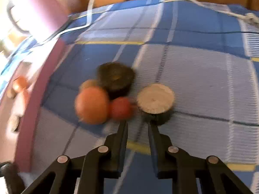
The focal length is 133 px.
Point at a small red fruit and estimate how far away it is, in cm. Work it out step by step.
Location: (120, 108)
Opposite edges: (111, 109), (135, 108)
Size in pixels = sqrt((135 - 111)^2 + (109 - 108)^2) = 24 px
Actual size: about 2.5 cm
Distance = focal length * actual size / size in pixels = 133 * 2.5 / 24 = 13.9 cm
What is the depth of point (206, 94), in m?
0.134
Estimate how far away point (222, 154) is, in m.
0.094
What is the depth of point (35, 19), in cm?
28.2
